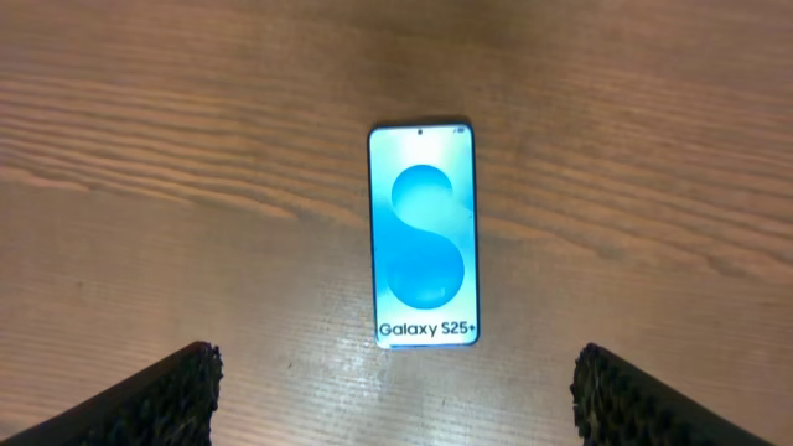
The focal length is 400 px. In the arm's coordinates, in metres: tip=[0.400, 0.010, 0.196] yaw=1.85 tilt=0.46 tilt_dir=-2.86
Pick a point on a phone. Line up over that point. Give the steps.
Phone: pixel (423, 166)
Going straight down, the gripper lands at: (397, 272)
Gap right in the image: about 0.017 m
Gap up in the image: about 0.074 m
Image right, in the arm's axes = (cos(yaw), sin(yaw)) = (cos(1.85), sin(1.85)) = (-0.276, 0.961)
Image up, in the arm's axes = (-sin(yaw), cos(yaw)) = (-0.961, -0.276)
Move = gap right * image right + gap up * image up = 0.017 * (-0.276, 0.961) + 0.074 * (-0.961, -0.276) = (-0.076, -0.004) m
Goal = tip + move = (0.400, 0.010) + (-0.076, -0.004) = (0.324, 0.006) m
Distance to move = sqrt((-0.076)^2 + (-0.004)^2) = 0.076 m
Lined up to begin with (within 0.02 m)? 0.076 >= 0.02, so no
